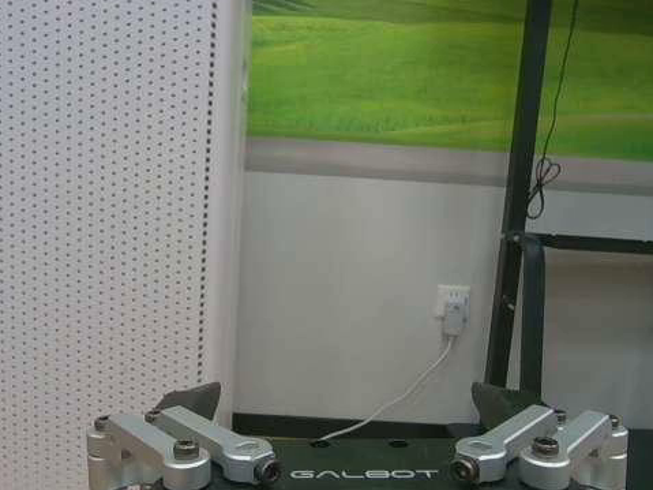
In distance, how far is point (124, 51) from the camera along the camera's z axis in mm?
788

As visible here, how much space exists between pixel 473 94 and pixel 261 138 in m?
0.527

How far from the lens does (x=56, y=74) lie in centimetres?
78.8

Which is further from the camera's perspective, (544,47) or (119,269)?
(544,47)

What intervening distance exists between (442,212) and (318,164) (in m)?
0.331

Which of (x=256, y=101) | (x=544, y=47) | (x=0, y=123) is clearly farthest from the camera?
(x=256, y=101)

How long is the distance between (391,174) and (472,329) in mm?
450

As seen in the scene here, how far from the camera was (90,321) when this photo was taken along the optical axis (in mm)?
823

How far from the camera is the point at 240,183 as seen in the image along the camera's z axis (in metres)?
1.069

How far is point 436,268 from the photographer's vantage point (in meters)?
1.361

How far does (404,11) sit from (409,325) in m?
0.765

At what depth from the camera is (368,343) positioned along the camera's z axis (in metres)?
1.377

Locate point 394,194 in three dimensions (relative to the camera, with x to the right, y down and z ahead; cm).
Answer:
(16.8, -12.4, 133.9)

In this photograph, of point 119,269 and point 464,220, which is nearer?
point 119,269

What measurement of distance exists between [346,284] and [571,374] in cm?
64.1

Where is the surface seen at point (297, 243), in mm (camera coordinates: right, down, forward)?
(-73, -2, 1346)

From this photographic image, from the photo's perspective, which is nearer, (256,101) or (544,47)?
(544,47)

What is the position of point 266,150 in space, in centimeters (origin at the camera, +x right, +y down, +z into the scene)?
(-14.7, -22.8, 132.0)

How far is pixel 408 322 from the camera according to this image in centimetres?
137.3

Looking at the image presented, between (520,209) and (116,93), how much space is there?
862 mm

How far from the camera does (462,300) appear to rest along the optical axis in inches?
53.29

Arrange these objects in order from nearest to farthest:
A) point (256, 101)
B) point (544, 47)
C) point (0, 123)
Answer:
point (0, 123) → point (544, 47) → point (256, 101)

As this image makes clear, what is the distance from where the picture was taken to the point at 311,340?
1373 mm
